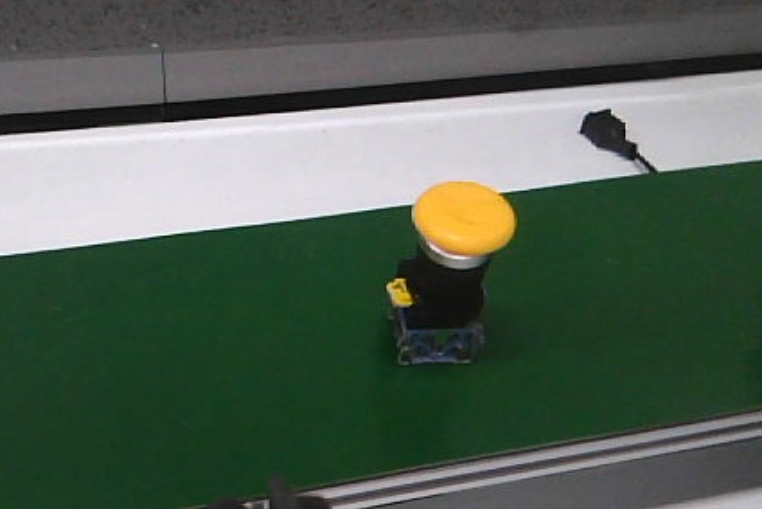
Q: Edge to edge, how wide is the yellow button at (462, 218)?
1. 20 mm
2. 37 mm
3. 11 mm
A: 2
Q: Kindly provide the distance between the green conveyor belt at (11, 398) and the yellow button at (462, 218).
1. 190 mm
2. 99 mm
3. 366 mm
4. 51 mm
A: 1
